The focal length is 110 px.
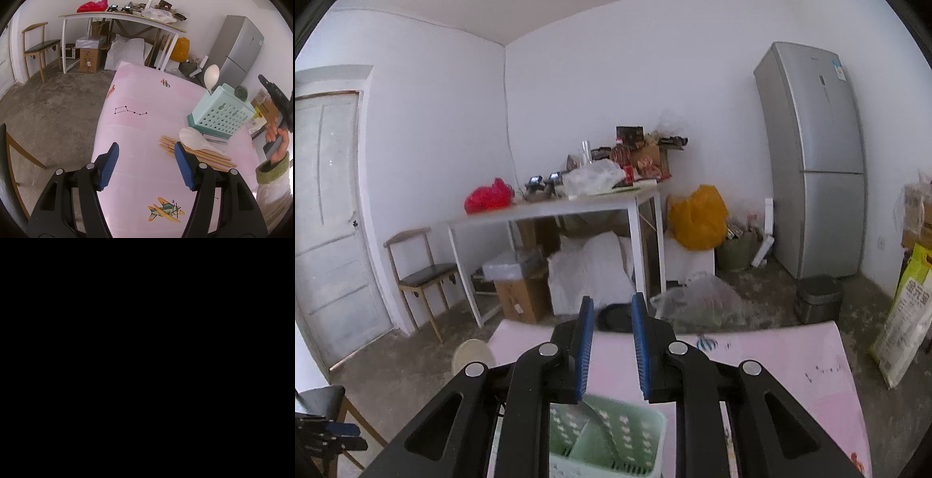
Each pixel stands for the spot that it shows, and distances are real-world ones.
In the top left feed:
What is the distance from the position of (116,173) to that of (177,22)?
7.229 ft

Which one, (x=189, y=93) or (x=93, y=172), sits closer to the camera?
(x=93, y=172)

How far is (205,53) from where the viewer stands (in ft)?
5.62

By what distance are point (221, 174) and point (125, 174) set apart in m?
0.15

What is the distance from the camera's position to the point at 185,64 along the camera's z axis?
5.341 feet

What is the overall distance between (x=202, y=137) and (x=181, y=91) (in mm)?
214

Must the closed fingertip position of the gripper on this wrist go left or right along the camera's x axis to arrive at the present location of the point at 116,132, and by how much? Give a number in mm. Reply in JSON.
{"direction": "left", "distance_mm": 61}

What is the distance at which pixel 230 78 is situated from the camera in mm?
1449

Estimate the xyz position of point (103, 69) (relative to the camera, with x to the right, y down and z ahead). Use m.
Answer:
(-0.543, -0.579, 1.245)

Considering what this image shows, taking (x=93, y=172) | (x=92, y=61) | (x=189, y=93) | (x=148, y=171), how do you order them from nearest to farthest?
1. (x=93, y=172)
2. (x=148, y=171)
3. (x=189, y=93)
4. (x=92, y=61)

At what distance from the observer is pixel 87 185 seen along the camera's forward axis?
0.171 ft

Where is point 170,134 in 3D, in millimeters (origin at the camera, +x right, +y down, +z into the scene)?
(55, 43, 255)

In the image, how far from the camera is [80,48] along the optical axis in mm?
895

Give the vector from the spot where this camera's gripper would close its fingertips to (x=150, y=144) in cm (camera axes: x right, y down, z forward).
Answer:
(0.8, 2.2, 9.1)

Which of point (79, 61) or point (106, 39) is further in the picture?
point (79, 61)

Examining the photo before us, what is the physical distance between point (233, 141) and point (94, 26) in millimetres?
1973

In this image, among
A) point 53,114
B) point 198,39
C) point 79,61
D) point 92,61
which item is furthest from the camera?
point 198,39

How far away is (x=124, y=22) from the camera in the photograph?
4.606ft

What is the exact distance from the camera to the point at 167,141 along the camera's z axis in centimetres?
24.0

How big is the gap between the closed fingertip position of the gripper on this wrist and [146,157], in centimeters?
8.2

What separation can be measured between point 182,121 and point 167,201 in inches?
8.26

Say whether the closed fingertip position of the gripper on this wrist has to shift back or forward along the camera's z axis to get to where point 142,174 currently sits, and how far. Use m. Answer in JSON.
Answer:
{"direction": "forward", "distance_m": 0.046}

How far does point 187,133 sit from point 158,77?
0.27m

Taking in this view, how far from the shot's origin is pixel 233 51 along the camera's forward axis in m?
1.11

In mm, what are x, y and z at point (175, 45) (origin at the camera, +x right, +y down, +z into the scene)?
(413, -1013, 1352)

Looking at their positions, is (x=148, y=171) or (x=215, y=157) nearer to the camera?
(x=148, y=171)

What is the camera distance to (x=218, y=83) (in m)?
1.57
